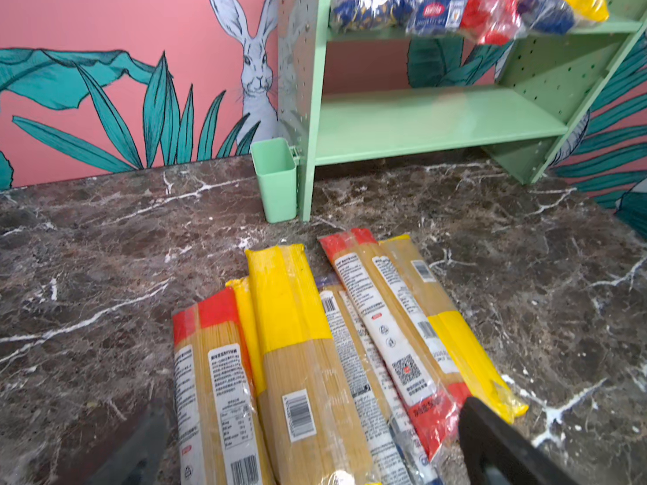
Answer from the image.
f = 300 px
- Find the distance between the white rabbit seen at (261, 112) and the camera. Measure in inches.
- 25.4 inches
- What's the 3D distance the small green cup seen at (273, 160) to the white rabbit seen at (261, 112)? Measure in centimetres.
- 19.9 centimetres
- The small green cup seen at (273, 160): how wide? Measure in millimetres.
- 56 millimetres
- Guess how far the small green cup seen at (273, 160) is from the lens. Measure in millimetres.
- 502 millimetres
